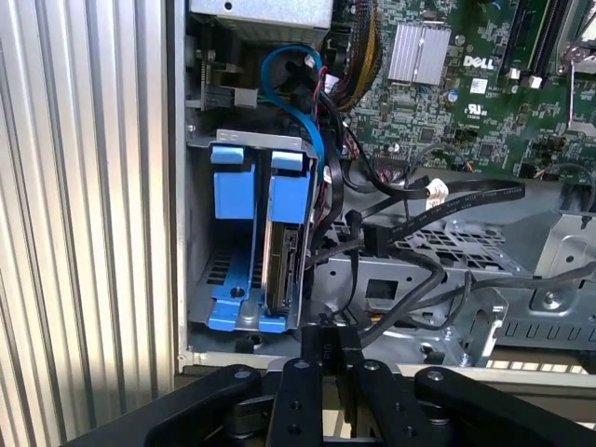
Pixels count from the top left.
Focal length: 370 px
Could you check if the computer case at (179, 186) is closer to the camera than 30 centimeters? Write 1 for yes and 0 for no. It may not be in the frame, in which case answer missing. 1
